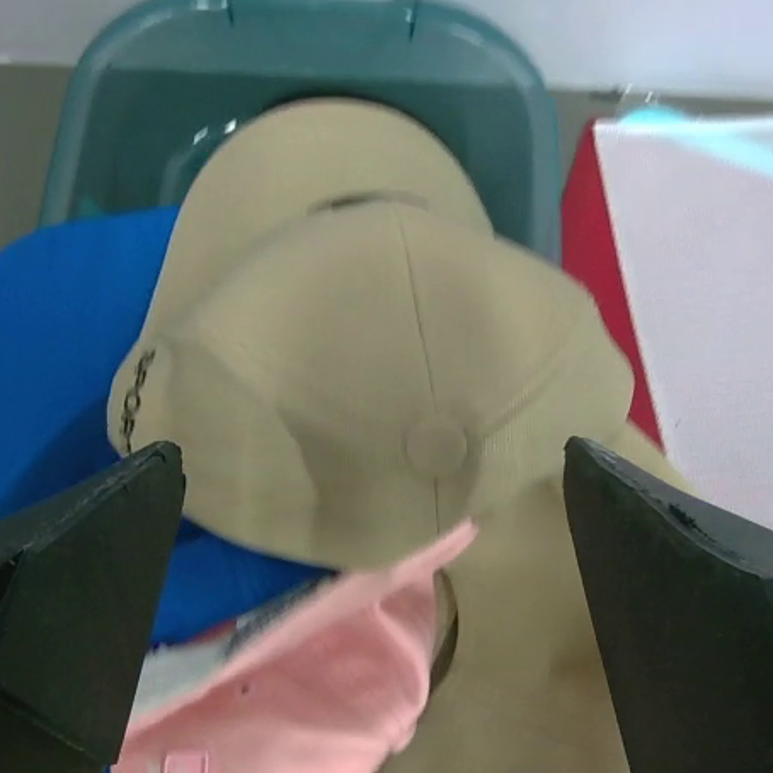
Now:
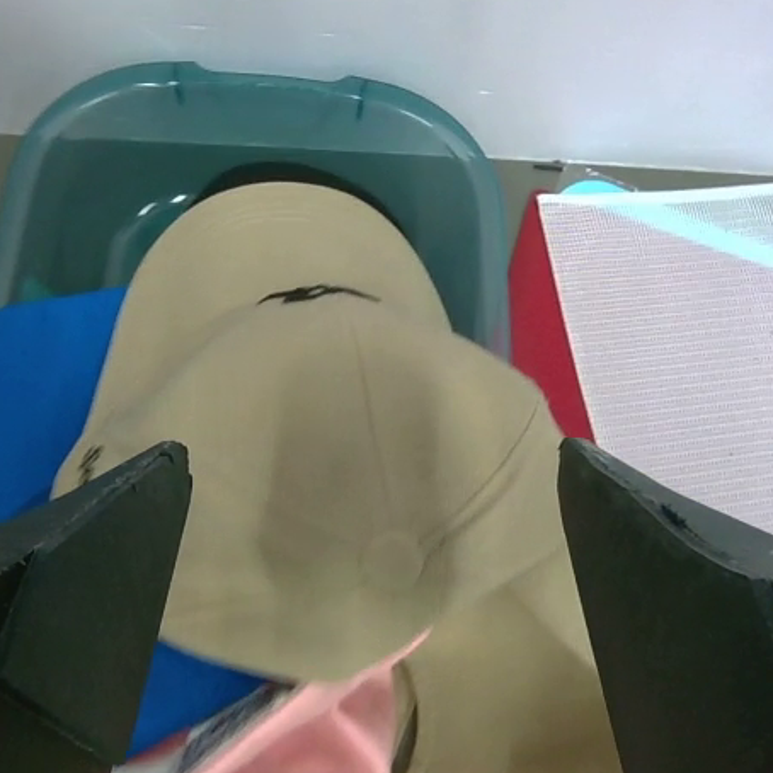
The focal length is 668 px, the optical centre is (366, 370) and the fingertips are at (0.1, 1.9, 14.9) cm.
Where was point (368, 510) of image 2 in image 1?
[411, 401]
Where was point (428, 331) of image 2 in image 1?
[475, 238]
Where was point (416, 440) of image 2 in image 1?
[461, 336]
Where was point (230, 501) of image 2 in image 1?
[274, 396]
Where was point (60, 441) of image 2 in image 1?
[116, 348]
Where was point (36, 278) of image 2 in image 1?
[92, 198]
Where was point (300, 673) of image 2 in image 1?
[341, 560]
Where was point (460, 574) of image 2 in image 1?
[501, 464]
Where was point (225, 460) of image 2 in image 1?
[272, 357]
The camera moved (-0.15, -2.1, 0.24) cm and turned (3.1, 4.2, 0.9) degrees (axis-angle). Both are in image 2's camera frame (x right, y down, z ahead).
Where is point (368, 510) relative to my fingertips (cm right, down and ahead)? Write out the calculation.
Same point in image 1: (411, 401)
Lens distortion: small
With the camera's turn undone = (411, 401) rotated by (-3.1, -4.2, -0.9) degrees = (363, 437)
Disparity in y = 437 − 510 = -73 px
Pixels from centre = 437 − 370 = 67 px
Depth = (focal length × move down − pixels from centre × move ahead) / disparity = (668 × (-2.1) − 67 × 0.24) / (-73) = (-1402.8 − 16.08) / (-73) = -1418.88 / (-73) = 19.4 cm
Right of the camera = (x − centre x) × depth / focal length = (368 − 366) × 19.4 / 668 = 0.1 cm
Down from the camera = (y − centre y) × depth / focal length = (510 − 370) × 19.4 / 668 = 4.1 cm
From the fingertips = (right, down, depth) − fingertips = (0.1, 4.1, 19.4) − (0.1, 1.9, 14.9) = (0.0, 2.2, 4.5) cm
Between the fingers? no
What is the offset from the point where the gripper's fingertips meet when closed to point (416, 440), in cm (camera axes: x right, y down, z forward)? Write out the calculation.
Same point in image 1: (461, 336)
Lens distortion: small
With the camera's turn undone = (461, 336) rotated by (-3.1, -4.2, -0.9) degrees = (411, 371)
Disparity in y = 371 − 440 = -69 px
Pixels from centre = 371 − 370 = 1 px
Depth = (focal length × move down − pixels from centre × move ahead) / disparity = (668 × (-2.1) − 1 × 0.24) / (-69) = (-1402.8 − 0.24) / (-69) = -1403.04 / (-69) = 20.3 cm
Right of the camera = (x − centre x) × depth / focal length = (416 − 366) × 20.3 / 668 = 1.5 cm
Down from the camera = (y − centre y) × depth / focal length = (440 − 370) × 20.3 / 668 = 2.1 cm
From the fingertips = (right, down, depth) − fingertips = (1.5, 2.1, 20.3) − (0.1, 1.9, 14.9) = (1.4, 0.2, 5.4) cm
Between the fingers? no
